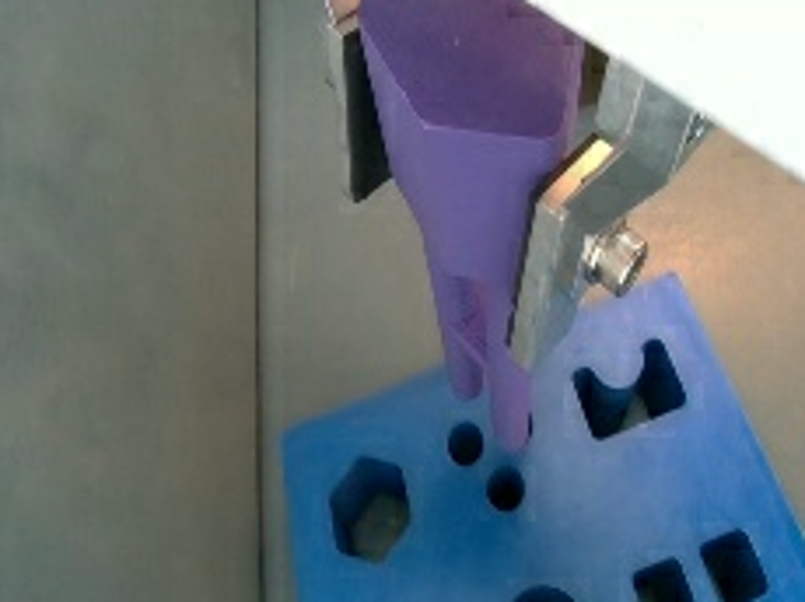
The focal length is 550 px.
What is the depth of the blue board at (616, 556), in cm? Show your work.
True size ≈ 23.1 cm
Endpoints: (302, 594), (799, 534)
Size in the image = sqrt((799 - 302)^2 + (594 - 534)^2) = 501 px
Distance from the camera = focal length * true size / size in the image = 550 * 23.1 / 501 = 25.4 cm
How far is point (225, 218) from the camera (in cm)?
39.5
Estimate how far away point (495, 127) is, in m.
0.121
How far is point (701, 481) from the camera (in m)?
0.260
